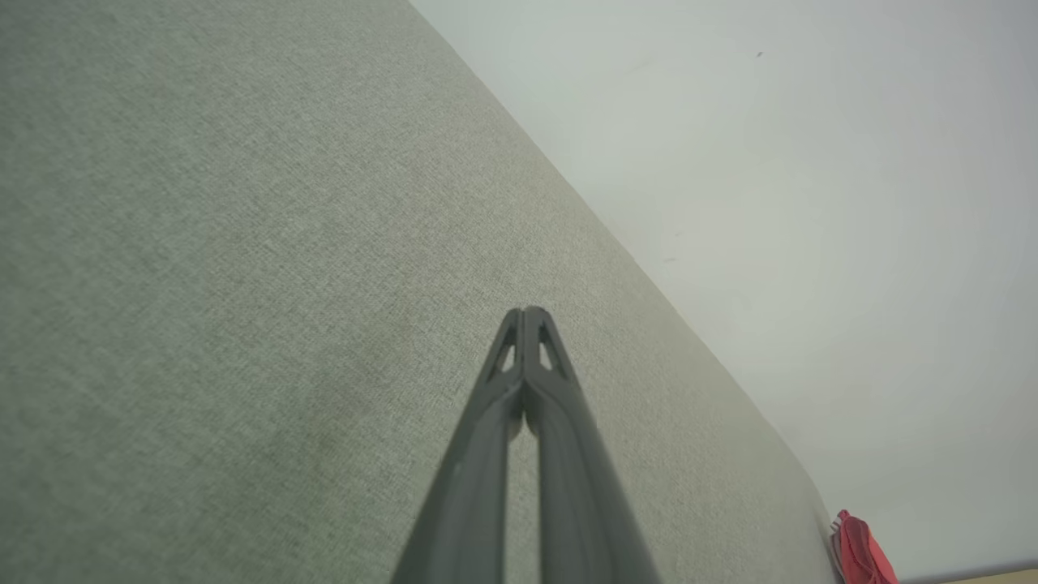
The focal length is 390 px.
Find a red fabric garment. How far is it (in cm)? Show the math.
Location: (870, 560)
Endpoints: (840, 559), (877, 544)
Size in the image = sqrt((877 - 840)**2 + (559 - 544)**2) = 40 px
Physical size ~ 4.8 cm
Depth = focal length * physical size / size in the image = 390 * 4.8 / 40 = 46.8 cm
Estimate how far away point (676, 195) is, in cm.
57.9
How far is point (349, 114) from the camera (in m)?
0.21
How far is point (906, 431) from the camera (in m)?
0.74
